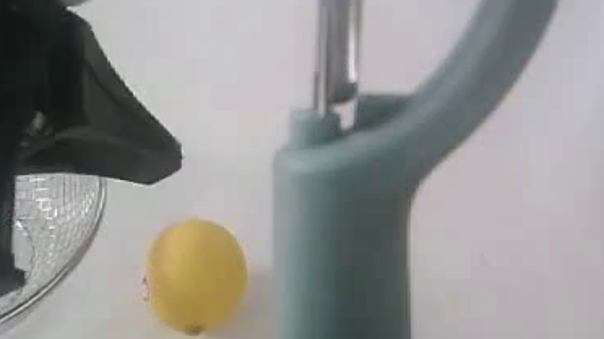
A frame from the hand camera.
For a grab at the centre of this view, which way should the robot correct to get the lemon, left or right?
left
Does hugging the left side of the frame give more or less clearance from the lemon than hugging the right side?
less
